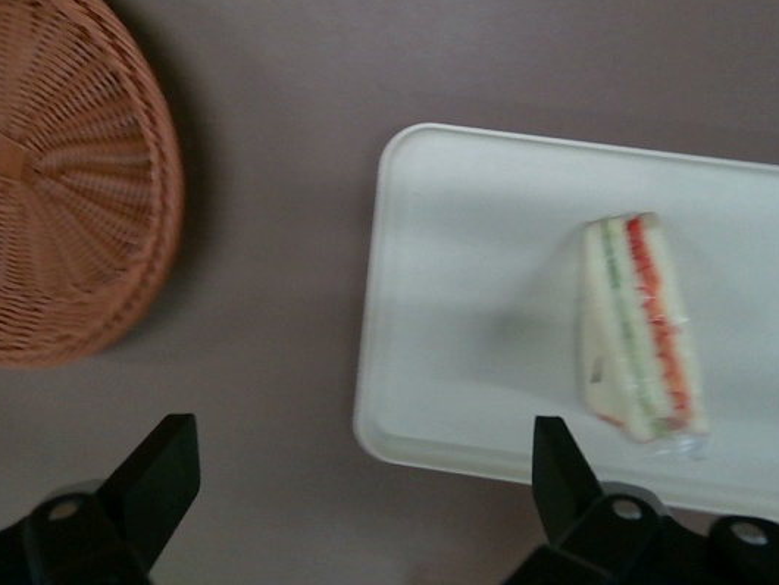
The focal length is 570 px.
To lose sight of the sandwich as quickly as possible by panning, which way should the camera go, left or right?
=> left
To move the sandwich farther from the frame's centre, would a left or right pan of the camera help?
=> left
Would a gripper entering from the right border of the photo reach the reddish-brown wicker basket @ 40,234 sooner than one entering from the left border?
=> no
